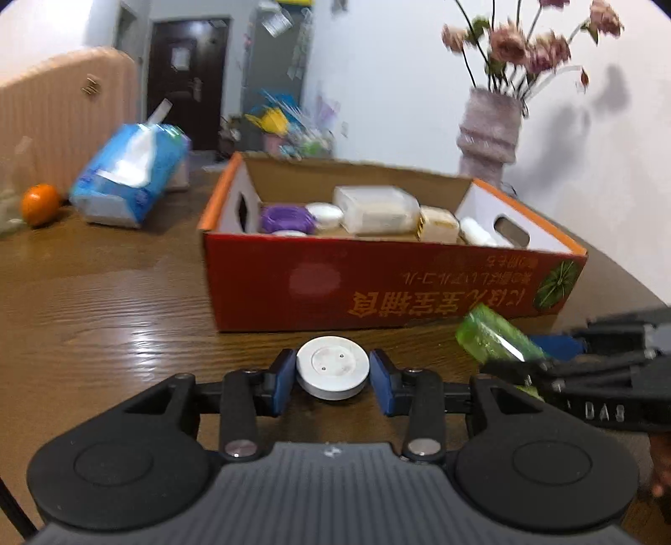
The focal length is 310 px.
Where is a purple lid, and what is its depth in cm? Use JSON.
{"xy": [280, 216], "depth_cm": 31.4}
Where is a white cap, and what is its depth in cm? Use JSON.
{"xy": [331, 366], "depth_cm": 15.3}
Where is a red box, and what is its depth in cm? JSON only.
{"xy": [269, 282], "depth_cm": 17.3}
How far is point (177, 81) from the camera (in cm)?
340.7
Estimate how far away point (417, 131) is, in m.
1.162
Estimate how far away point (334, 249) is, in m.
0.169
